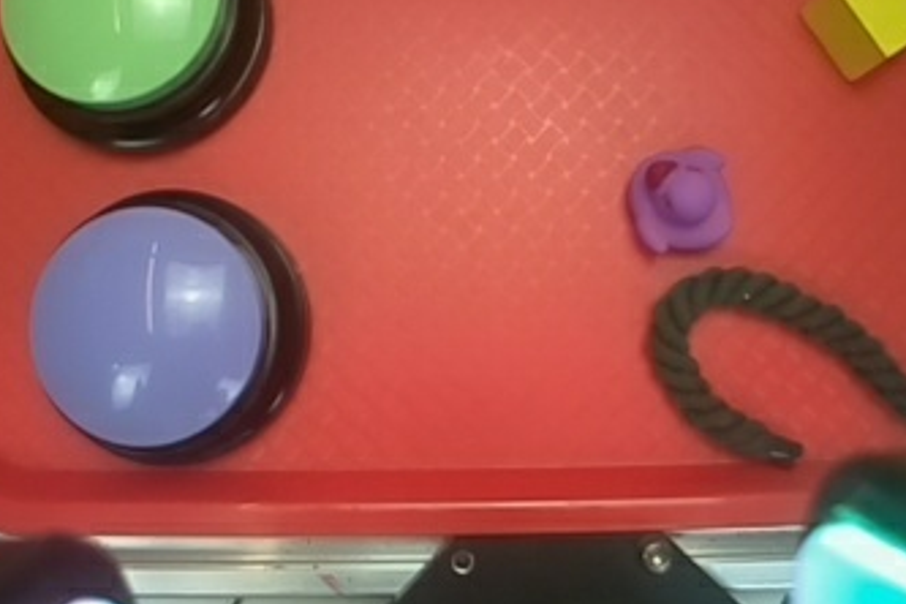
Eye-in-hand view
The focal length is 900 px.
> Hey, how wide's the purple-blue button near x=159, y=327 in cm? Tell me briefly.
Measured across, the purple-blue button near x=159, y=327 comes to 6.7 centimeters.
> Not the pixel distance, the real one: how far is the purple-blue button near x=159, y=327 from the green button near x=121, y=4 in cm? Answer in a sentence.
A straight line from the purple-blue button near x=159, y=327 to the green button near x=121, y=4 would be 10.0 centimeters long.
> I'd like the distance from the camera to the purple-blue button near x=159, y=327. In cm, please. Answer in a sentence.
Along the camera's viewing axis, the purple-blue button near x=159, y=327 is 25.2 centimeters out.
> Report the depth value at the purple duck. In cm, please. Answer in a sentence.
The distance between the lens and the purple duck is 28.0 centimeters.
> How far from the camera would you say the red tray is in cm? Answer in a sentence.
The range from the camera to the red tray is 28.7 centimeters.
